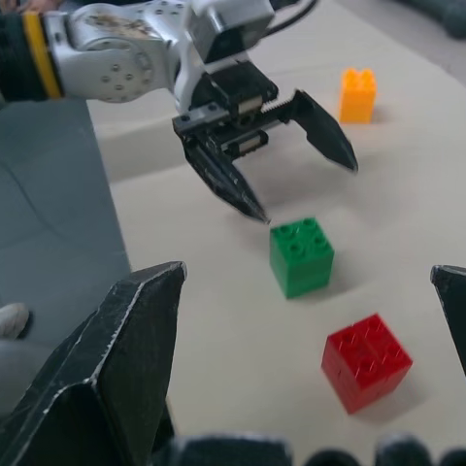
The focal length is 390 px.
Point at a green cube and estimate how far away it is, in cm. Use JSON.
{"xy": [300, 249], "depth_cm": 22.5}
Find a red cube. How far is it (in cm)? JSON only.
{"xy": [365, 364], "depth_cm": 18.5}
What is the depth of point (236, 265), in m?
0.26
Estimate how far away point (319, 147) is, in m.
0.30
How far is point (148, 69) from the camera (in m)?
0.27
